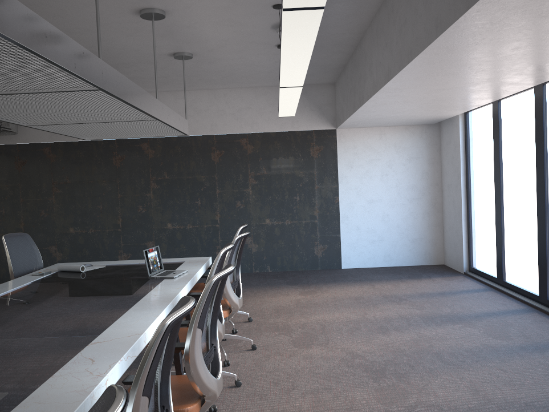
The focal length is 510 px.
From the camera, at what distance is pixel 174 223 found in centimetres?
923

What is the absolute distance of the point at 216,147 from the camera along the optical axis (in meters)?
9.16

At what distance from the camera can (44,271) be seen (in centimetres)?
557

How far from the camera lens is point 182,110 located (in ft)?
29.9

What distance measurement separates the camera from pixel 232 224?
9220mm

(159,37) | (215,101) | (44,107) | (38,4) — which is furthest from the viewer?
(215,101)

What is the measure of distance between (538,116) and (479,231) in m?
2.39

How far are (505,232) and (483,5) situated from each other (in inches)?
189

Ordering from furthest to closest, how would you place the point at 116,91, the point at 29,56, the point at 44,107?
the point at 44,107, the point at 116,91, the point at 29,56

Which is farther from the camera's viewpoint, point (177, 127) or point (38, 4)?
point (177, 127)

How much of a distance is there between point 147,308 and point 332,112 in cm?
630

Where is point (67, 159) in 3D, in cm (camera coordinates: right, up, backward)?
(-377, 85, -918)

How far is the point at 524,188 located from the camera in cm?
631

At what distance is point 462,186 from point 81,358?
22.9 feet

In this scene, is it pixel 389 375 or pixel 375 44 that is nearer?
pixel 389 375

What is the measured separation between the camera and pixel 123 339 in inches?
115

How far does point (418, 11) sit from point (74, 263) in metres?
4.73

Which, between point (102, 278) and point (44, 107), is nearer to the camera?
point (44, 107)

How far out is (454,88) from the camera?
545cm

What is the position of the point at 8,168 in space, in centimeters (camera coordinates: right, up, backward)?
(-486, 68, -919)

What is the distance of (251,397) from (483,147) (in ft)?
17.8

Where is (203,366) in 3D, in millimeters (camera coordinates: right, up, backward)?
(-371, -840, -2655)

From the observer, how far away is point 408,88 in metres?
5.32
